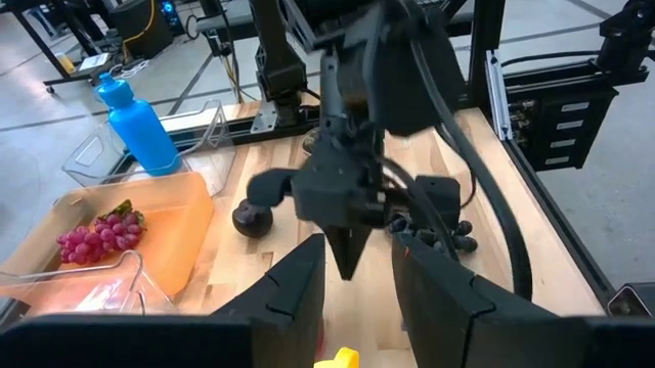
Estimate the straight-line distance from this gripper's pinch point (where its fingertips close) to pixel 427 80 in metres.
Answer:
0.13

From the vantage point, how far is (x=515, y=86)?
2.046 ft

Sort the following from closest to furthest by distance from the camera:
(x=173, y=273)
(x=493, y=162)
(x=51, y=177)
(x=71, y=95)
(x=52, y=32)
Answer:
(x=173, y=273), (x=493, y=162), (x=51, y=177), (x=71, y=95), (x=52, y=32)

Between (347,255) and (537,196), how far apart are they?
11.83 inches

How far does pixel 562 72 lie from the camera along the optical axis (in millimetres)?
620

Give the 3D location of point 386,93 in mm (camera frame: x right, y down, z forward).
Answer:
(32, -54, 191)

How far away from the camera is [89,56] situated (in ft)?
14.72

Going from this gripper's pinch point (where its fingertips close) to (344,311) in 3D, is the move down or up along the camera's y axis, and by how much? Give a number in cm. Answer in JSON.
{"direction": "down", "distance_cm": 12.5}

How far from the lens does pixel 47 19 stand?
161.25 inches

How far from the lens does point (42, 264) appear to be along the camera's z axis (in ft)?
1.63

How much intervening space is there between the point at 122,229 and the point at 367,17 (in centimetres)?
49.3

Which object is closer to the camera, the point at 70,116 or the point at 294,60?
the point at 294,60

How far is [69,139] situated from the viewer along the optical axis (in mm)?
2907

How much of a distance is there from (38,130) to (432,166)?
4020 millimetres

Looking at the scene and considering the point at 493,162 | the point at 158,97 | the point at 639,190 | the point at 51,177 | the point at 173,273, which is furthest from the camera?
the point at 158,97

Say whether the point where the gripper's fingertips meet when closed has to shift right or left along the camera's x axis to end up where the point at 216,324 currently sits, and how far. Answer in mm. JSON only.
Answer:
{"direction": "left", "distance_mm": 22}

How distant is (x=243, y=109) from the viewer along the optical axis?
2.530 feet

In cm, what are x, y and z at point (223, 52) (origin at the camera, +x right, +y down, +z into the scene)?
(-34.1, -42.8, 105.2)

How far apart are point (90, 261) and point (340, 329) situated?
1.312ft

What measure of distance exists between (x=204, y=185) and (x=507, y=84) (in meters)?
0.58

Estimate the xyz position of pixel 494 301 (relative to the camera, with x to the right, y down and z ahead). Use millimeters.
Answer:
(32, 22, 63)

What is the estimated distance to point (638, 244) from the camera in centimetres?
122.4

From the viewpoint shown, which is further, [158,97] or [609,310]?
[158,97]

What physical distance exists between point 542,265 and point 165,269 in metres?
0.45

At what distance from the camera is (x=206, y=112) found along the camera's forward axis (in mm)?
800

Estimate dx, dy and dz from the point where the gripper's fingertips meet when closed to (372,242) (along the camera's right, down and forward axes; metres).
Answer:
(0.046, 0.056, 0.335)
